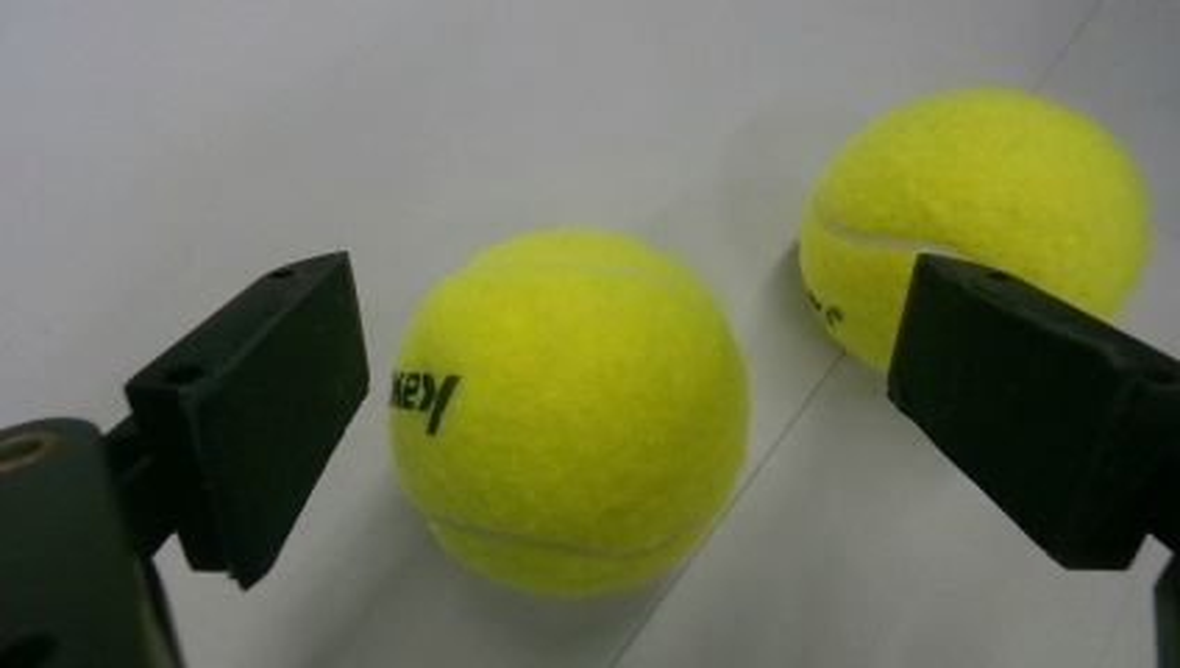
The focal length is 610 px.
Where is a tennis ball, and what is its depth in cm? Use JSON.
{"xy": [571, 402], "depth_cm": 8.4}
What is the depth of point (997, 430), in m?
0.075
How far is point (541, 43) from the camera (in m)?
0.182
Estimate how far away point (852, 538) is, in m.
0.147
